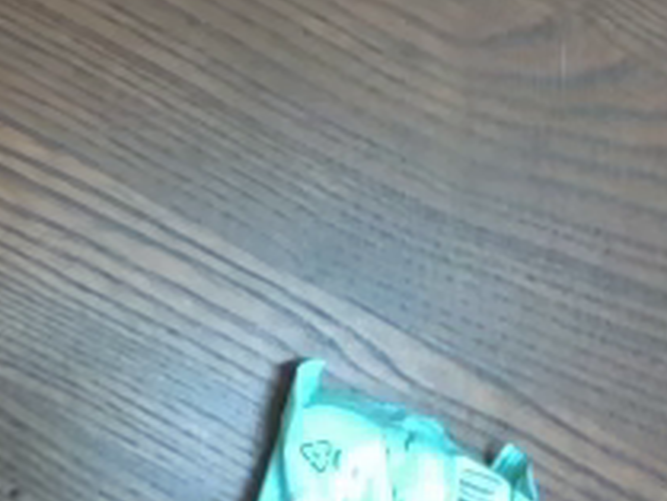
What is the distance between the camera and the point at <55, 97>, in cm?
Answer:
Around 31.6 cm
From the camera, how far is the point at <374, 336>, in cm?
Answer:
Around 34.0 cm
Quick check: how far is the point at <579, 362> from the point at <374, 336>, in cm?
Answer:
Around 6.9 cm
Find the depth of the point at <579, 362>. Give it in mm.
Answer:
Around 361 mm
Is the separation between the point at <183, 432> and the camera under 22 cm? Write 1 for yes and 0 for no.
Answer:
0
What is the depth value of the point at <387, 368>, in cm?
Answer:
Around 34.0 cm
